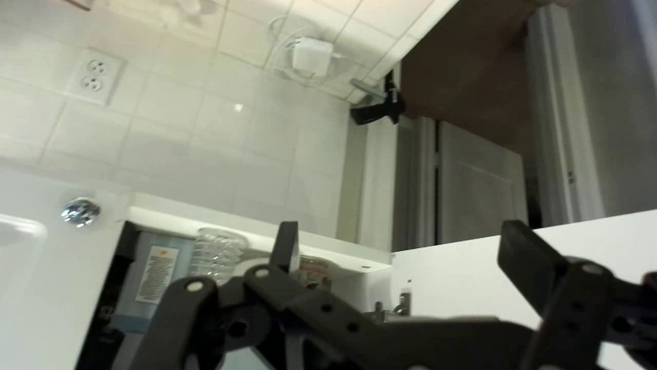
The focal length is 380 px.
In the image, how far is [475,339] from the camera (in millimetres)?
90

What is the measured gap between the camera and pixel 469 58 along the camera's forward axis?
202.1 centimetres

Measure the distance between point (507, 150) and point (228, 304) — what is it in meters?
3.009

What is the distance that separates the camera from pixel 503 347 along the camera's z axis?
87mm

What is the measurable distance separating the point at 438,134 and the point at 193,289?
2.575 metres

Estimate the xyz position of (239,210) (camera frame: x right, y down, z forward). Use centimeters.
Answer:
(-18.9, 4.8, 78.0)

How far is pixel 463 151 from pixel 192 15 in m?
2.171

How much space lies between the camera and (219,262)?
472mm

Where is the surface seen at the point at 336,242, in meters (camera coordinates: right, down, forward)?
(0.008, 0.077, 0.527)

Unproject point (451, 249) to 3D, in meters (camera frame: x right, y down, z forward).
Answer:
(0.152, 0.078, 0.475)

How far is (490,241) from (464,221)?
6.720ft

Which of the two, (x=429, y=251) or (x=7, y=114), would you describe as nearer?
(x=429, y=251)

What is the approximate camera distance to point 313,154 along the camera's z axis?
2.941 ft

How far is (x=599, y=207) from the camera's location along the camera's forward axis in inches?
51.61

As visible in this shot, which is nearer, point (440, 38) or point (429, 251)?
point (429, 251)

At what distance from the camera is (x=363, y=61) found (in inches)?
33.58

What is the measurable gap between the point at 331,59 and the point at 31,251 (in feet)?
2.189

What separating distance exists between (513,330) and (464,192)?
2498 millimetres

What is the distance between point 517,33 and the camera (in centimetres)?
183.8

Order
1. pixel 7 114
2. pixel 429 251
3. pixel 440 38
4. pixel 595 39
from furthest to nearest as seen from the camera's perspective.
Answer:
pixel 440 38
pixel 595 39
pixel 7 114
pixel 429 251

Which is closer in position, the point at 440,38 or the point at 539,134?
the point at 539,134

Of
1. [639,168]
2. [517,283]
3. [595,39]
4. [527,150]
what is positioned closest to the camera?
[517,283]

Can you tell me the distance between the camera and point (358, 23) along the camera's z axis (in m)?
0.750
